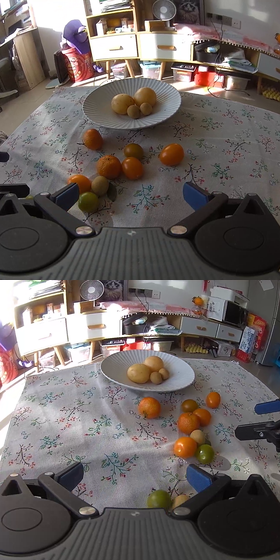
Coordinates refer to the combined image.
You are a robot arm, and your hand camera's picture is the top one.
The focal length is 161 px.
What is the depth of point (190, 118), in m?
0.32
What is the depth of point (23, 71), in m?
1.33
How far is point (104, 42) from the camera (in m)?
1.01
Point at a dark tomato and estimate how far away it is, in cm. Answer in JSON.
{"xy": [134, 151], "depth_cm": 24.9}
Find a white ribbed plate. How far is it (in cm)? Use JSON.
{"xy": [97, 112], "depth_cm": 32.5}
